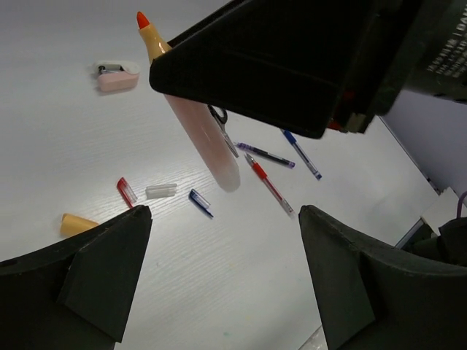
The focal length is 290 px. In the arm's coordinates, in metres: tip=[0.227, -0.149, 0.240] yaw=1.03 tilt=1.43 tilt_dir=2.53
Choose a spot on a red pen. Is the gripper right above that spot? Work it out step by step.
Red pen: at (250, 160)
Going straight down, the gripper lands at: (150, 284)
Offset right in the picture ≈ 0.137 m
Offset up in the picture ≈ 0.211 m
Picture right, in the arm's axes = (cos(yaw), sin(yaw)) = (cos(1.03), sin(1.03)) = (0.515, 0.857)
Picture up, in the arm's axes = (-sin(yaw), cos(yaw)) = (-0.857, 0.515)
Move = offset right × picture right + offset up × picture up = 0.137 × (0.515, 0.857) + 0.211 × (-0.857, 0.515) = (-0.110, 0.226) m
New position = tip + move = (0.227, -0.149) + (-0.110, 0.226) = (0.117, 0.077) m
Distance to move = √((-0.110)² + 0.226²) = 0.251 m
Lined up (within 0.02 m)? 0.251 ≥ 0.02, so no
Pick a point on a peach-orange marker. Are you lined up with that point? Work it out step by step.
Peach-orange marker: at (198, 123)
Going straight down, the gripper lands at: (150, 284)
Offset right in the picture ≈ -0.023 m, after correcting for the viewing angle (in raw pixels, the point is right of the landing spot)
Offset up in the picture ≈ 0.033 m
Picture right, in the arm's axes = (cos(yaw), sin(yaw)) = (cos(1.03), sin(1.03)) = (0.515, 0.857)
Picture up, in the arm's axes = (-sin(yaw), cos(yaw)) = (-0.857, 0.515)
Move = offset right × picture right + offset up × picture up = -0.023 × (0.515, 0.857) + 0.033 × (-0.857, 0.515) = (-0.040, -0.003) m
New position = tip + move = (0.227, -0.149) + (-0.040, -0.003) = (0.187, -0.152) m
Distance to move = √((-0.040)² + (-0.003)²) = 0.040 m
Lined up (within 0.02 m)? 0.040 ≥ 0.02, so no
